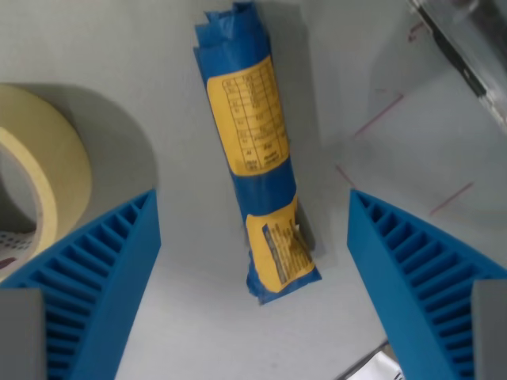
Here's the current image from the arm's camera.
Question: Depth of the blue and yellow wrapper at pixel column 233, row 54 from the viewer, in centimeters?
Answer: 20.6 cm.

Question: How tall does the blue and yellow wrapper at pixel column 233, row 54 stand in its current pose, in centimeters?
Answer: 3.4 cm.

